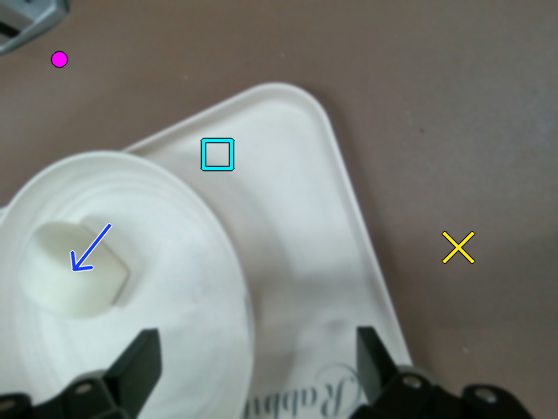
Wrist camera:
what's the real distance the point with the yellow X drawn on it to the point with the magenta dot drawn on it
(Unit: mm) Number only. 287
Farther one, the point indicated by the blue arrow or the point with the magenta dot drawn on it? point with the magenta dot drawn on it
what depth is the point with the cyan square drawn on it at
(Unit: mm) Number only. 200
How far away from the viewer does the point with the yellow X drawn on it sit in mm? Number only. 164
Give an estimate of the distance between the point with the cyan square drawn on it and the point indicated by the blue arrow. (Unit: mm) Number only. 105
